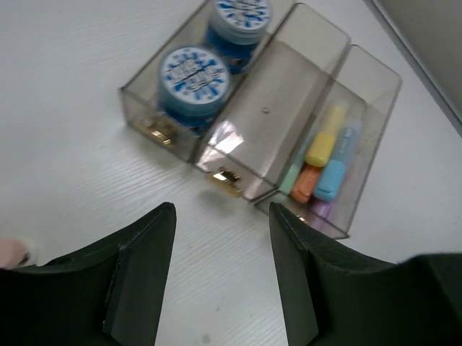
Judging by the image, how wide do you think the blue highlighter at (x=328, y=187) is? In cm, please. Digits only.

2.1

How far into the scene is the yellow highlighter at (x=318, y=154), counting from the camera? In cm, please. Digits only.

30.5

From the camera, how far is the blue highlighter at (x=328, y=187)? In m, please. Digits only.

0.293

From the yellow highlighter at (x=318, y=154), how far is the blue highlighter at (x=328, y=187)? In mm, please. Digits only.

38

